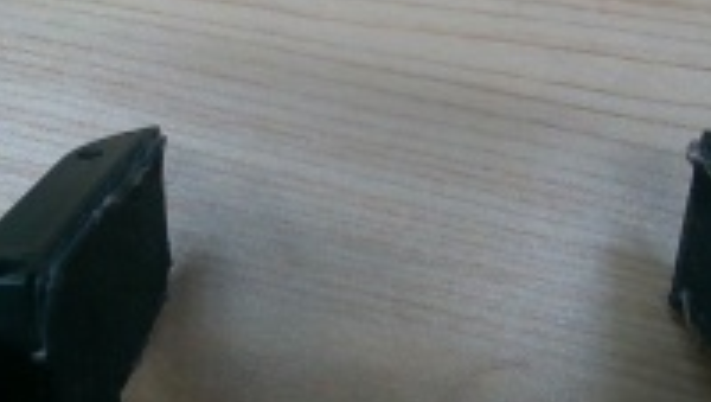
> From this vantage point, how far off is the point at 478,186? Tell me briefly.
Estimated at 11.2 cm.
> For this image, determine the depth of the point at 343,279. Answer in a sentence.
The point at 343,279 sits about 10.6 cm away.
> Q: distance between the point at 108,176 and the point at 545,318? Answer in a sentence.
I get 5.9 cm.
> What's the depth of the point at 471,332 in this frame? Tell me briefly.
About 10.3 cm from the camera.
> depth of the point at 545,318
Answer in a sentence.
The camera is 10.4 cm from the point at 545,318.
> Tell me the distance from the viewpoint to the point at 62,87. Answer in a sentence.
It's roughly 11.9 cm from the lens.
